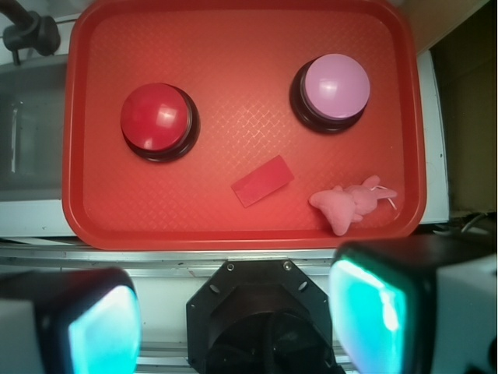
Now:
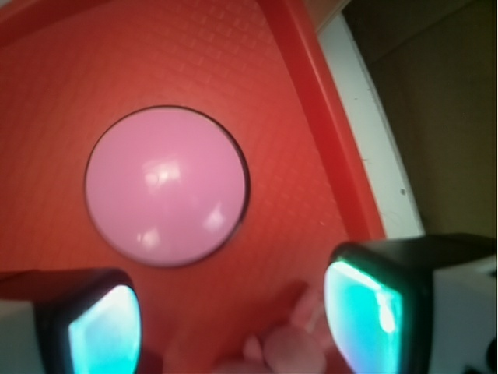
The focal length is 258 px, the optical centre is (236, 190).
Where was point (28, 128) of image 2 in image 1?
[273, 50]
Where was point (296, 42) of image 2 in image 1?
[405, 56]
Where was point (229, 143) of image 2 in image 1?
[367, 79]
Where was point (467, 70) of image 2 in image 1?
[486, 91]
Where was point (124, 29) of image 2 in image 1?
[328, 26]
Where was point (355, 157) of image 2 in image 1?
[419, 116]
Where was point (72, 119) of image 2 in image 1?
[294, 54]
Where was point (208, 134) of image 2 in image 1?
[360, 72]
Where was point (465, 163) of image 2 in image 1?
[478, 141]
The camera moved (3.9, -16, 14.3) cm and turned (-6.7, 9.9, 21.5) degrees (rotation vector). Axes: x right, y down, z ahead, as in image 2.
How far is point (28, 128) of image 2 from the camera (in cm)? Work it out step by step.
In image 1: (273, 50)
Lens distortion: too large to triangulate
Depth ≈ 13.1 cm
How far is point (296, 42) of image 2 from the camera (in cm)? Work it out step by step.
In image 1: (405, 56)
Lens distortion: too large to triangulate
Depth ≈ 14.4 cm
